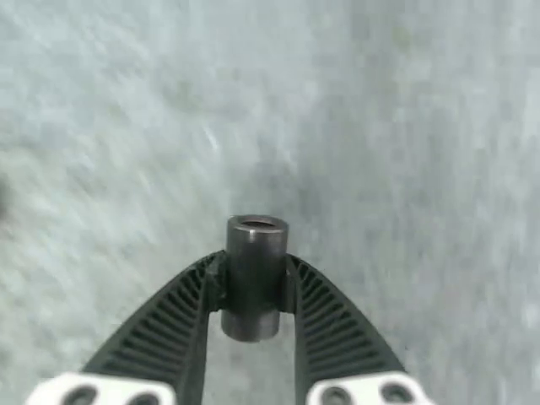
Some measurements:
How far away from the viewer does the dark cylindrical metal sleeve sit in m? Tell me briefly.
I'd say 0.11 m.
Sanity check: how long is the dark cylindrical metal sleeve really in m? Tell me briefly.
0.04 m, roughly.
Could you tell me whether the dark cylindrical metal sleeve would fit into a gap 0.03 m wide?
Yes.
